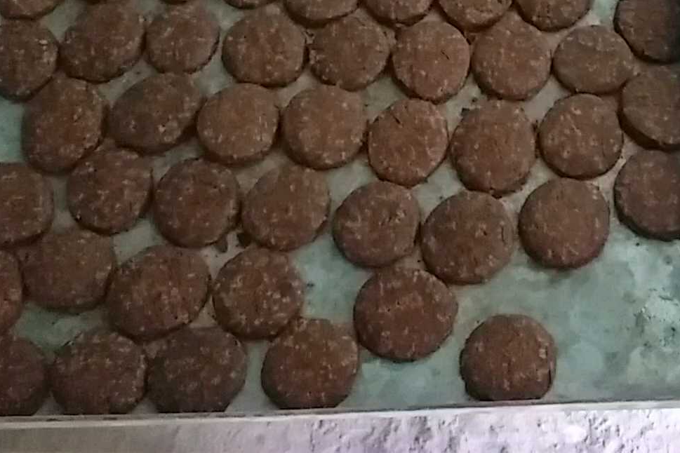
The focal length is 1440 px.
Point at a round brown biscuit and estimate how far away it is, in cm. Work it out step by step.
Location: (403, 313)
Endpoints: (354, 315), (455, 312)
Span in pixels = √((455 - 354)² + (315 - 312)²) = 101 px
True span ≈ 5.5 cm
Distance = focal length · true span / span in pixels = 1440 · 5.5 / 101 = 78.4 cm
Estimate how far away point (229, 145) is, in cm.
83.0
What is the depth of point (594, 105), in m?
0.838
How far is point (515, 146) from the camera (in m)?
0.826
